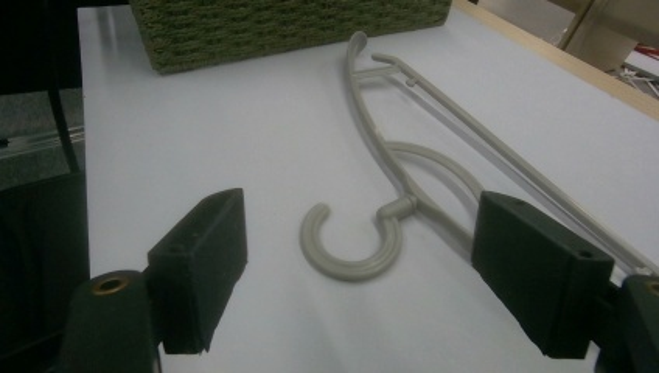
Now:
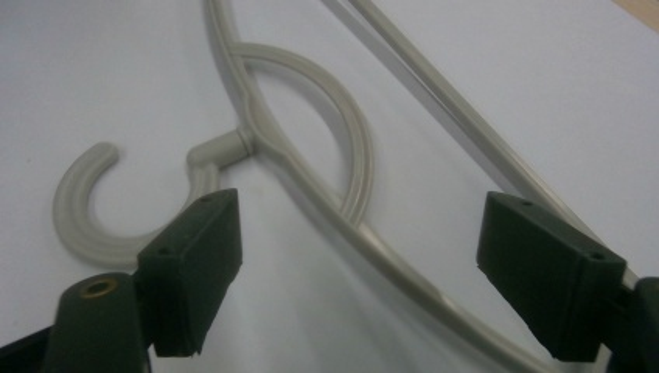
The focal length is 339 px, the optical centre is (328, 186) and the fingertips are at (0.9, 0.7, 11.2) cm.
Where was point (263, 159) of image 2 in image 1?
[420, 216]
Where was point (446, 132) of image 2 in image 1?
[539, 201]
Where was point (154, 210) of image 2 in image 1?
[360, 246]
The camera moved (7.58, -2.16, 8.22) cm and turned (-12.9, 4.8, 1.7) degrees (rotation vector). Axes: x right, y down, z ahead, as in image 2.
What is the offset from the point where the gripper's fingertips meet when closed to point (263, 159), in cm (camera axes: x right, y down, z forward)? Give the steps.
In image 1: (420, 216)
Lens distortion: small
With the camera's turn undone = (420, 216) rotated by (12.9, -4.8, -1.7) degrees = (390, 137)
Parallax in x = 390 - 263 = 127 px
Pixels from centre = 390 - 328 = 62 px
Depth = (focal length * move right - pixels from centre * move ahead) / parallax = (339 * 7.58 - 62 * 8.22) / 127 = (2569.62 - 509.64) / 127 = 2059.98 / 127 = 16.2 cm
Right of the camera = (x - centre x) * depth / focal length = (263 - 328) * 16.2 / 339 = -3.1 cm
Down from the camera = (y - centre y) * depth / focal length = (159 - 186) * 16.2 / 339 = -1.3 cm
Offset = (right, down, depth) - fingertips = (-3.1, -1.3, 16.2) - (0.9, 0.7, 11.2) = (-4.0, -2.0, 5.0) cm
Is that point where the fingertips would close? no
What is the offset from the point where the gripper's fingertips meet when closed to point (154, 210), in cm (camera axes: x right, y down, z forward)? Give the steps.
In image 1: (360, 246)
Lens distortion: small
With the camera's turn undone = (360, 246) rotated by (12.9, -4.8, -1.7) degrees = (332, 168)
Parallax in x = 332 - 154 = 178 px
Pixels from centre = 332 - 328 = 4 px
Depth = (focal length * move right - pixels from centre * move ahead) / parallax = (339 * 7.58 - 4 * 8.22) / 178 = (2569.62 - 32.88) / 178 = 2536.74 / 178 = 14.3 cm
Right of the camera = (x - centre x) * depth / focal length = (154 - 328) * 14.3 / 339 = -7.3 cm
Down from the camera = (y - centre y) * depth / focal length = (210 - 186) * 14.3 / 339 = 1.0 cm
Offset = (right, down, depth) - fingertips = (-7.3, 1.0, 14.3) - (0.9, 0.7, 11.2) = (-8.2, 0.3, 3.1) cm
Is that point where the fingertips would close? no
